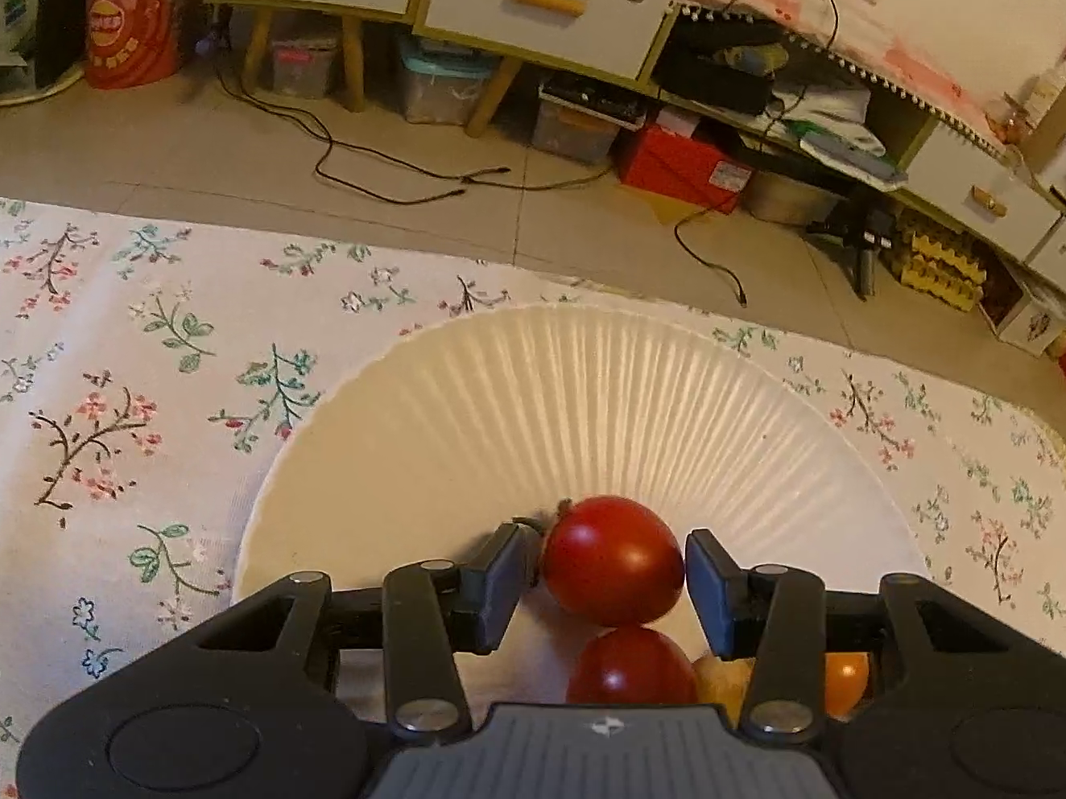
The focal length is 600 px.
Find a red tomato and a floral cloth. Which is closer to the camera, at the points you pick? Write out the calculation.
Red tomato: pixel (613, 562), depth ≈ 14.3 cm
Floral cloth: pixel (151, 363), depth ≈ 16.9 cm
Compare the depths: 14.3 < 16.9
Closer: red tomato
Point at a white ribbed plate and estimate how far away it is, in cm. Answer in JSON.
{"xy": [492, 417], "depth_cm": 17.7}
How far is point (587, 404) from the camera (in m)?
0.195
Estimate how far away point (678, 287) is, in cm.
90.6
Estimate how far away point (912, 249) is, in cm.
116.7
